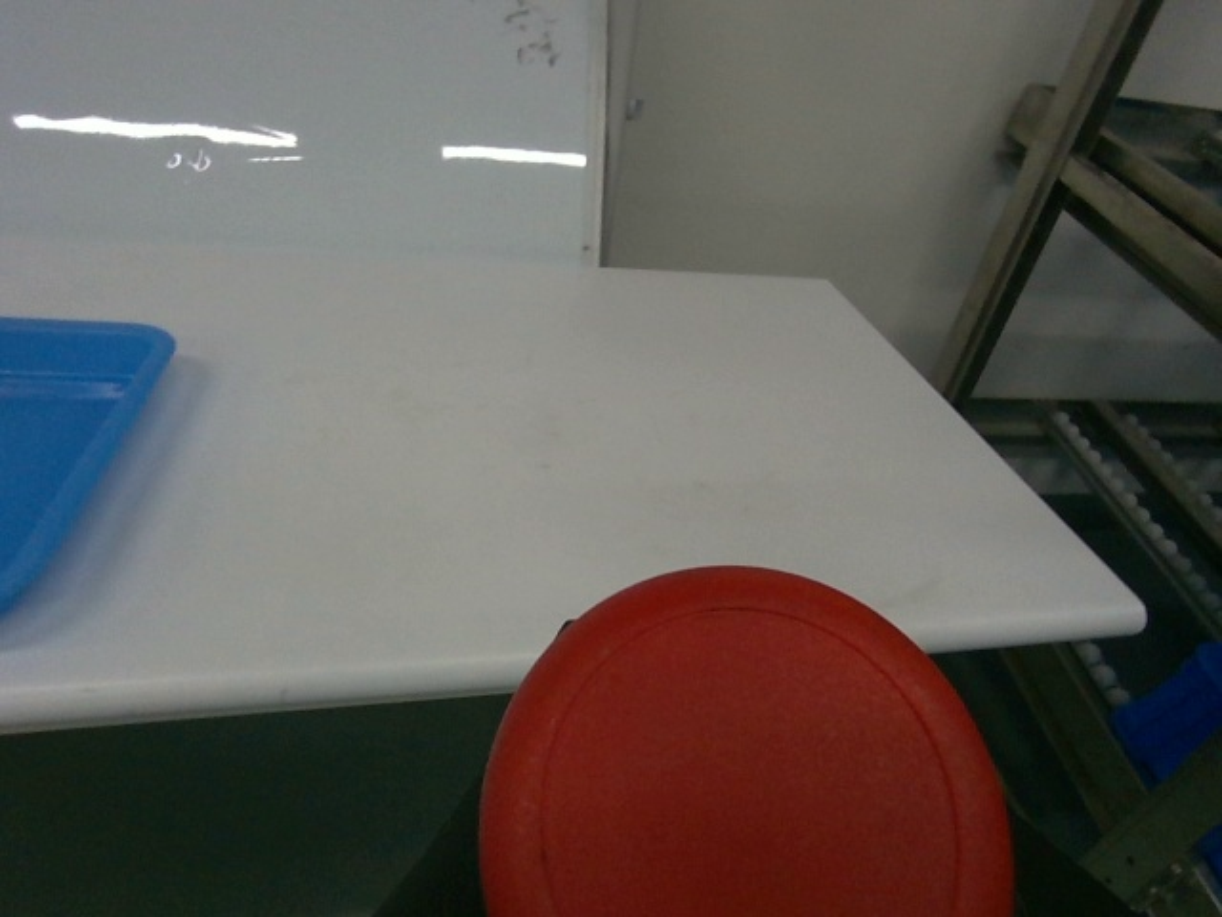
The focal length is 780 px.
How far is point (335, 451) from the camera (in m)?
0.489
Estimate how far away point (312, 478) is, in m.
0.465
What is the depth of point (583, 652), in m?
0.067
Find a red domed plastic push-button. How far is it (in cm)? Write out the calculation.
Position in the image: (732, 744)
Edges: (497, 742), (980, 742)
Size in the image = 980 - 497 = 483 px
True size ≈ 4.2 cm
Distance = focal length · true size / size in the image = 780 · 4.2 / 483 = 6.8 cm
